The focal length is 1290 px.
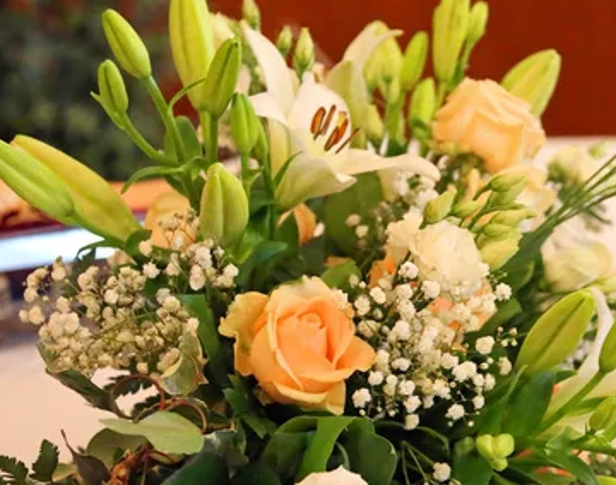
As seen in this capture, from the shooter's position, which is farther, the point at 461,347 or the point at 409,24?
the point at 409,24

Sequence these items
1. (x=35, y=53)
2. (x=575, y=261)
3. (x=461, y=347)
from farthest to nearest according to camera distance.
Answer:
(x=35, y=53), (x=575, y=261), (x=461, y=347)

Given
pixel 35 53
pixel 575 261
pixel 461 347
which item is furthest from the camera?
pixel 35 53

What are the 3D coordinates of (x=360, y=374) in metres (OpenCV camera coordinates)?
(0.02, 0.06, 0.60)

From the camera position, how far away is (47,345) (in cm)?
60

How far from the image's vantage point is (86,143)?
10.8ft

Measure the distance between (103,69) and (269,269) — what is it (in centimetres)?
13

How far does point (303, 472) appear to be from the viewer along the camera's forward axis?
1.76ft

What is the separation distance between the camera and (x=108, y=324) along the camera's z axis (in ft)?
1.98

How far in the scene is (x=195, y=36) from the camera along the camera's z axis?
2.15 ft

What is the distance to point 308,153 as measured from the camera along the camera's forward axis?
0.64 m

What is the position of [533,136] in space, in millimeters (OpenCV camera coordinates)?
(137, -65, 795)

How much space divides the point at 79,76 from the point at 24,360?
2292 millimetres

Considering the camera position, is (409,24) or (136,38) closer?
(136,38)

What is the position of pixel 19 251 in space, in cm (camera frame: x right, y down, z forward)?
(-26, 1, 116)

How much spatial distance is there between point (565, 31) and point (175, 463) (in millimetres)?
3202

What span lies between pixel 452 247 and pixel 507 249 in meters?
0.05

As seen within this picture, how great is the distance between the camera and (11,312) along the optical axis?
3.92 feet

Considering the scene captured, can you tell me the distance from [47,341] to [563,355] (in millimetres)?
242

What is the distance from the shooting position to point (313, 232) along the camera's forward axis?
2.47ft

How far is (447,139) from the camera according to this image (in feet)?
2.62

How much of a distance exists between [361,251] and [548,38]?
301 centimetres

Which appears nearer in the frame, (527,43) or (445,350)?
(445,350)
